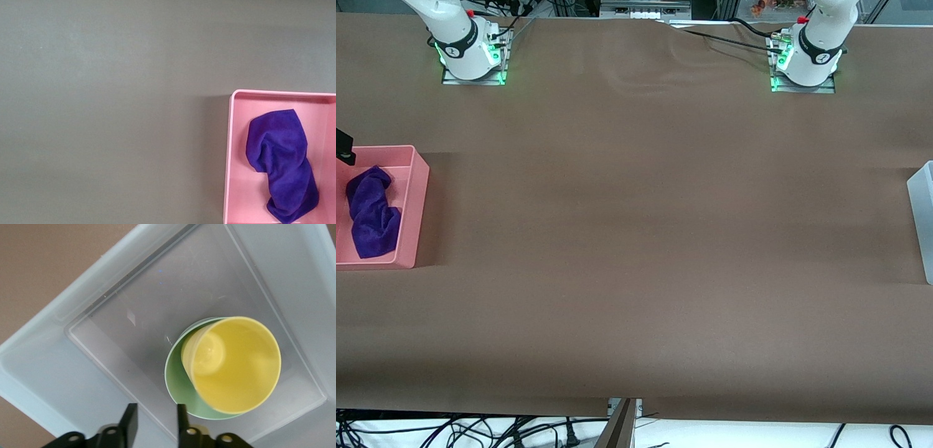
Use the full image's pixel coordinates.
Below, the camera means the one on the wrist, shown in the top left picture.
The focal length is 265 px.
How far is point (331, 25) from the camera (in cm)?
55.6
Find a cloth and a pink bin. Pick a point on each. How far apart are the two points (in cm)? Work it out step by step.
Cloth: at (282, 165), depth ≈ 57.9 cm
Pink bin: at (228, 171), depth ≈ 51.4 cm
Difference in the image plane ≈ 12.6 cm
Depth difference = 57.9 - 51.4 = 6.5 cm
Total distance = √(difference in the image plane² + depth difference²) = √(12.6² + 6.5²) = 14.2 cm
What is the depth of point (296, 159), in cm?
57.8
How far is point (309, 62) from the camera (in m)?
0.57
